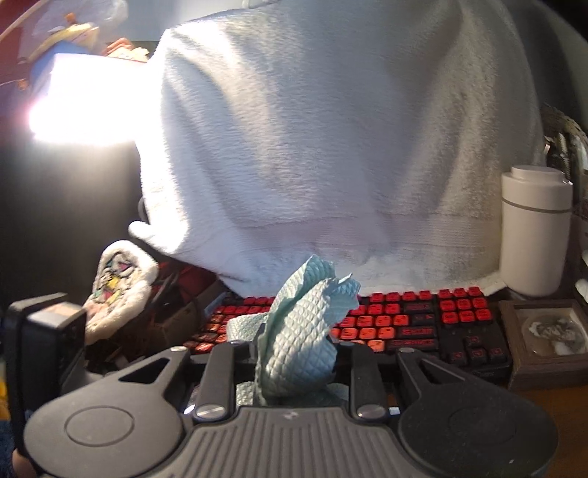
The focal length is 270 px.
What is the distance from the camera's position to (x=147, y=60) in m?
0.394

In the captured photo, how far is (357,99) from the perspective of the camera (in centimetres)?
25.6

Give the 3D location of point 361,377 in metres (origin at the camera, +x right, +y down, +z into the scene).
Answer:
(0.021, 0.032, 0.074)

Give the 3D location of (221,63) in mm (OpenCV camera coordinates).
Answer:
(-85, -250, 258)

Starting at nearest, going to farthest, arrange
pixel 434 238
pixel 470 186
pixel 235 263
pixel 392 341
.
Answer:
1. pixel 392 341
2. pixel 470 186
3. pixel 434 238
4. pixel 235 263

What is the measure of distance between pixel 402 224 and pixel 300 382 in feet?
0.916

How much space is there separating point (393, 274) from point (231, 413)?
1.014ft

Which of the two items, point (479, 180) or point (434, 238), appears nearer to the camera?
point (479, 180)

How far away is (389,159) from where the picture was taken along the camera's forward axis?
0.284 metres

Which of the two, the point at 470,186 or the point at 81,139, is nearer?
the point at 470,186

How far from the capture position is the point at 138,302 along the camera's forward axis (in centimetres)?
25.2

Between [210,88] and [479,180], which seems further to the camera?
[210,88]

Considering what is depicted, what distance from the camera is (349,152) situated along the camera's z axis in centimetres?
28.6

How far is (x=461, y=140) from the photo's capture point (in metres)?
0.246

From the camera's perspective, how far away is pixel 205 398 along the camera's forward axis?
0.062 m

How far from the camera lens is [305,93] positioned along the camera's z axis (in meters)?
0.256

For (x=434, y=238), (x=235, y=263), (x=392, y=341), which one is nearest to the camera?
(x=392, y=341)

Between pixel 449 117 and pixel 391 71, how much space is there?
0.279 ft

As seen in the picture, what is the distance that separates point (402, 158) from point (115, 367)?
0.441 metres

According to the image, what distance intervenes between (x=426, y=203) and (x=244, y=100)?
24.9cm

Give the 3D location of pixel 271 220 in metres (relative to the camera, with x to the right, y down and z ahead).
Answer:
(-0.025, -0.061, 0.346)

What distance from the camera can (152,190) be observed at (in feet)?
1.181

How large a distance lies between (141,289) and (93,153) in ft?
0.911
